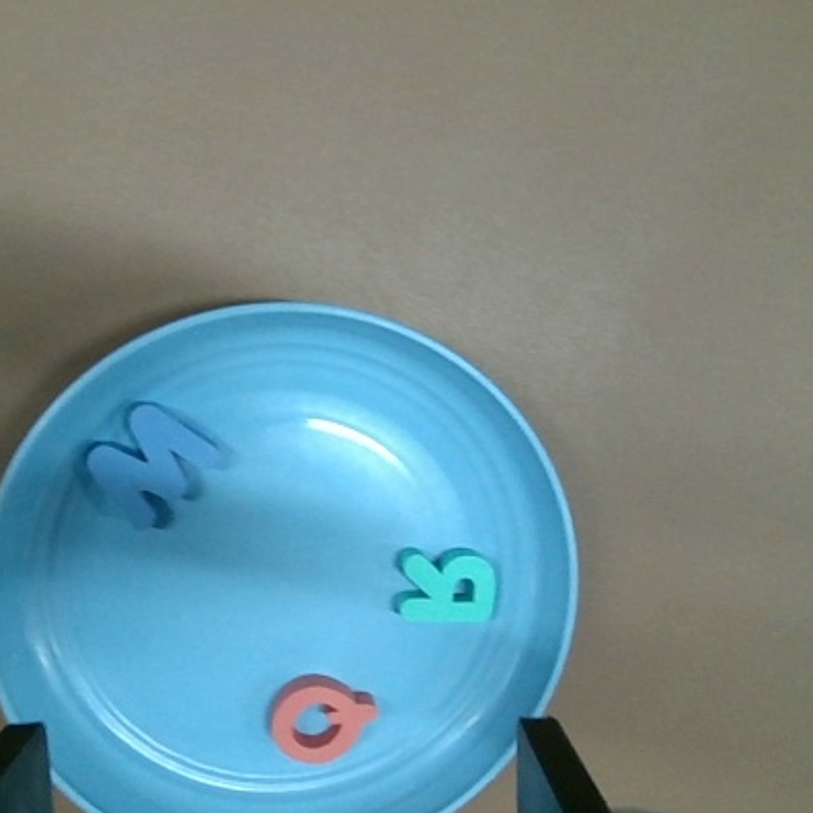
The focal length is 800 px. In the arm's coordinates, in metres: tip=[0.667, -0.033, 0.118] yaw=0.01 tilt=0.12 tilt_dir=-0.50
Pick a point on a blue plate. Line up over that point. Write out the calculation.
Blue plate: pixel (272, 582)
Going straight down, the gripper lands at: (268, 553)
Gap right in the picture ≈ 0.001 m
Gap up in the picture ≈ -0.011 m
Picture right, in the arm's axes = (cos(yaw), sin(yaw)) = (cos(0.01), sin(0.01)) = (1.000, 0.010)
Picture up, in the arm's axes = (-sin(yaw), cos(yaw)) = (-0.010, 1.000)
Move = gap right * picture right + gap up * picture up = 0.001 * (1.000, 0.010) + (-0.011) * (-0.010, 1.000) = (0.001, -0.011) m
Target = tip + move = (0.667, -0.033) + (0.001, -0.011) = (0.668, -0.044) m
Length of the move = sqrt(0.001^2 + (-0.011)^2) = 0.011 m
Lined up before the move (within 0.02 m)? 0.011 < 0.02, so yes
